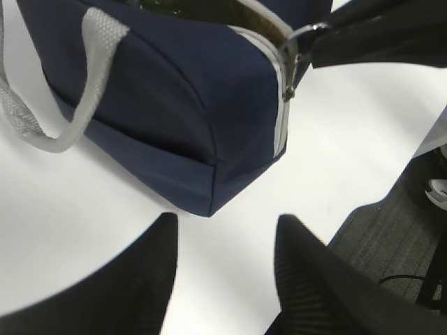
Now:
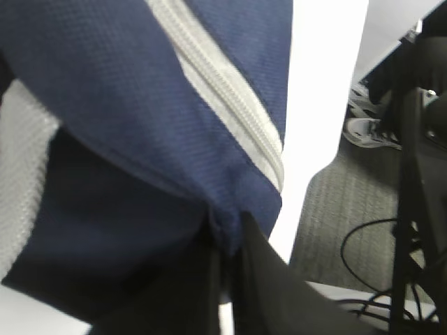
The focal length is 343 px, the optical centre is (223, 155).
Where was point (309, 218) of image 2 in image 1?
[355, 257]
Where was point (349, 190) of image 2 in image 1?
[406, 245]
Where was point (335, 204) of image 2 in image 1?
[387, 253]
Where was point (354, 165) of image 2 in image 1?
[421, 223]
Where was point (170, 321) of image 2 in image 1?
on the gripper
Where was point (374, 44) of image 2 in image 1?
out of view
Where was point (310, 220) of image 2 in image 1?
[355, 258]
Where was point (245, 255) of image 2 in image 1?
on the gripper
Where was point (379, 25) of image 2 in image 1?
out of view
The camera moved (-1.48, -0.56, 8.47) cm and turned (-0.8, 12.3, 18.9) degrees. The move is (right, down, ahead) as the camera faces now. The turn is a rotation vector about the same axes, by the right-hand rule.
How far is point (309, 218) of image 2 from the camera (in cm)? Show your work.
In image 1: (355, 257)
Lens distortion: small
Corrected for the turn = (355, 257) rotated by (0.8, -12.3, -18.9) degrees = (300, 212)
Parallax in x = 300 − 309 = -9 px, too small to triangulate
Depth ≈ 107.1 cm
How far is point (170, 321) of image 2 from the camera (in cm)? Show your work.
In image 1: it moves with the camera, so can't triangulate
Depth ≈ 6.1 cm
